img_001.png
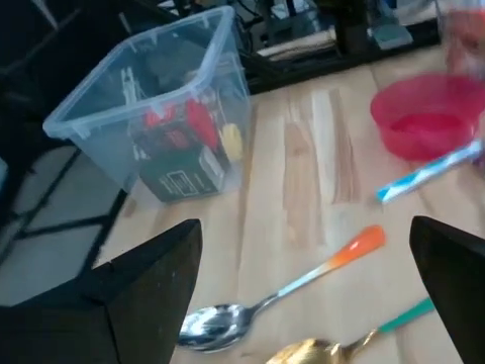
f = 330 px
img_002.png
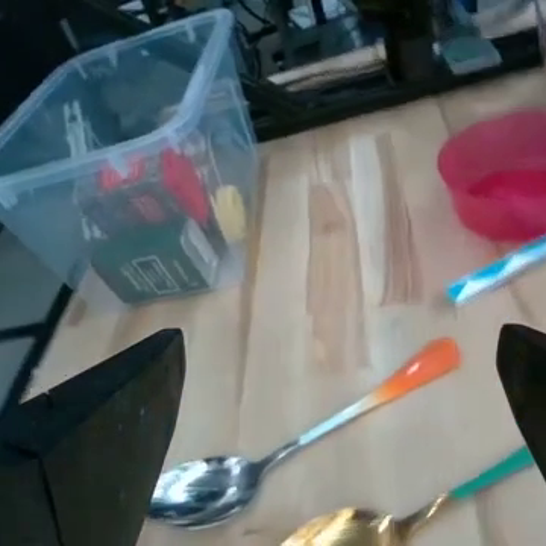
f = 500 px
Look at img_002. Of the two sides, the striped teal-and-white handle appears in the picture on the right.
